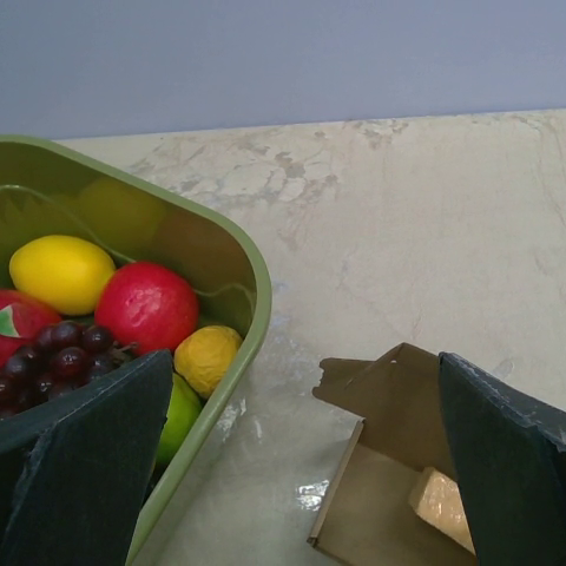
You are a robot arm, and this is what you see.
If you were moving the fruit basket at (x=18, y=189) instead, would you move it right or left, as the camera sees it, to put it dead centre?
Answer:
Right
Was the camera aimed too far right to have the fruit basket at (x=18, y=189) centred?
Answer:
Yes
